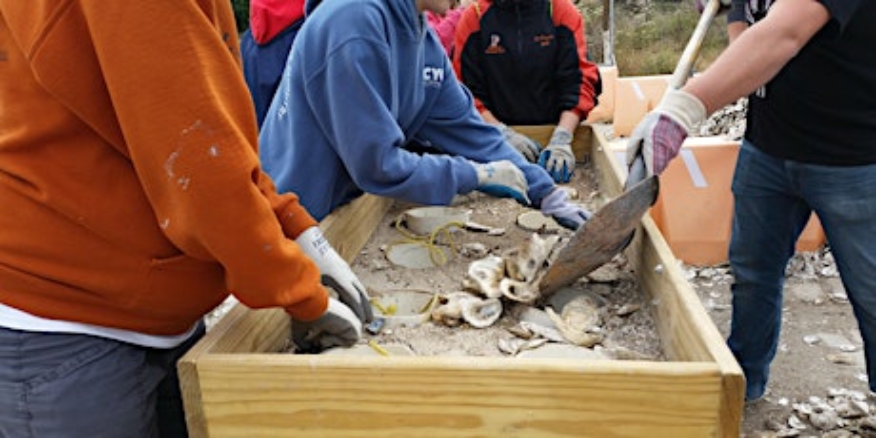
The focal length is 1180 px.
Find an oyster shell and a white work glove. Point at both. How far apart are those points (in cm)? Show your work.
Oyster shell: at (579, 320), depth ≈ 216.4 cm
White work glove: at (336, 273), depth ≈ 209.6 cm
Gap across the image ≈ 45.1 cm
Depth gap = 216.4 − 209.6 = 6.8 cm
Distance = √(gap across the image² + depth gap²) = √(45.1² + 6.8²) = 45.6 cm
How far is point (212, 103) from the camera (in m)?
1.653
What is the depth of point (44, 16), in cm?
160.2
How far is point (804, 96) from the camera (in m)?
2.638
